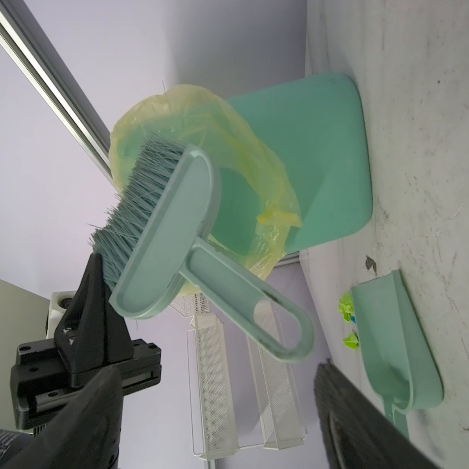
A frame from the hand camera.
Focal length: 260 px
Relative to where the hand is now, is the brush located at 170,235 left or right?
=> left
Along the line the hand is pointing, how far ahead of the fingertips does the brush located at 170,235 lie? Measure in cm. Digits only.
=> 9.4
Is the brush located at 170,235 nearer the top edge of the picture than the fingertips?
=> yes
